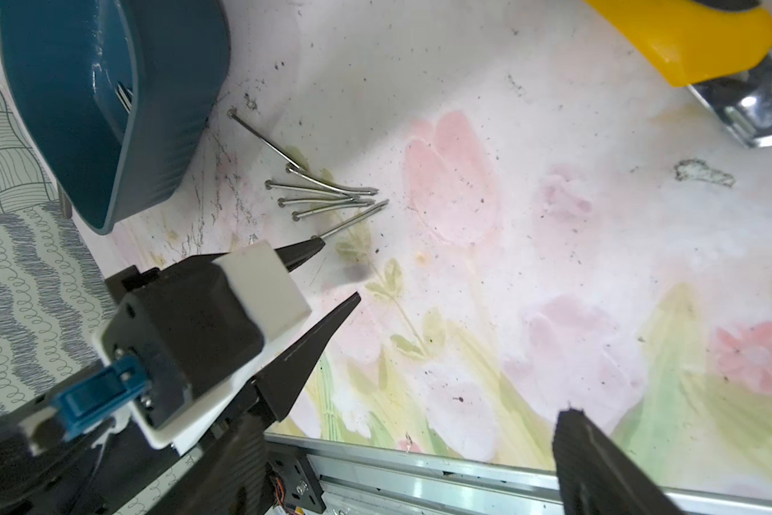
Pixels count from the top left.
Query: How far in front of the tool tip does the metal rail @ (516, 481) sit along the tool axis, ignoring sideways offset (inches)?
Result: approximately 3.3 in
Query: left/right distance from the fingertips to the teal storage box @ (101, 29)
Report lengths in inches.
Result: left: 10.6 in
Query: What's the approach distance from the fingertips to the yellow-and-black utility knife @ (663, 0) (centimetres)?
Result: approximately 6.5 cm
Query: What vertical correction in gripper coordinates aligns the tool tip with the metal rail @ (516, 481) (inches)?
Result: down: 6.2 in
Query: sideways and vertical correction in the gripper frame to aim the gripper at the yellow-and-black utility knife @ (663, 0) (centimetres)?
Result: right: 7.4 cm and up: 9.0 cm
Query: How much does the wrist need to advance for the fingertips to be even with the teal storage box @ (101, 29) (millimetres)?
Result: approximately 301 mm
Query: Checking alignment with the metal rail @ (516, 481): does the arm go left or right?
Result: right
